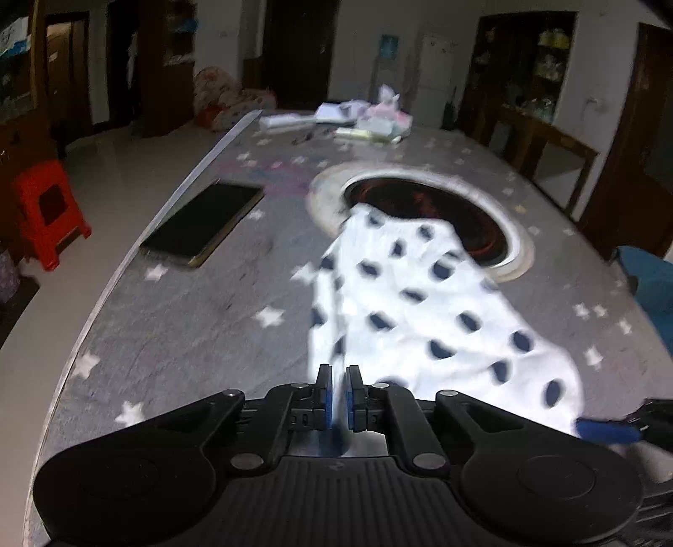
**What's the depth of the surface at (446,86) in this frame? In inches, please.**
about 137 inches

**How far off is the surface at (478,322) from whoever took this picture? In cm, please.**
about 23 centimeters

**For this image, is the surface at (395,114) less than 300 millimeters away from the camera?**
nope

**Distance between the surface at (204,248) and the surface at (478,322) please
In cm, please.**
about 25 centimeters

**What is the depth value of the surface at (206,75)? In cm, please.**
about 289 centimeters

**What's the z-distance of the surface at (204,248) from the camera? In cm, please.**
about 27 centimeters

